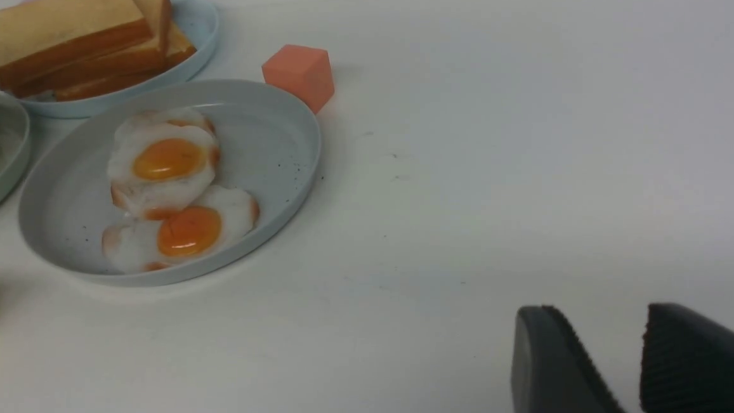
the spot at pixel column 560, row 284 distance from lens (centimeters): 28.5
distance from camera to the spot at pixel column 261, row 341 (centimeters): 28.4
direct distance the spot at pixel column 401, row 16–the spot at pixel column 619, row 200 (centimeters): 27.0
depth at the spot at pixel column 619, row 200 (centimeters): 32.0
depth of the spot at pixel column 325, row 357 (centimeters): 27.3
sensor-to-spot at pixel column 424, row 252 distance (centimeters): 31.2
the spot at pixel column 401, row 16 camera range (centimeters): 50.5
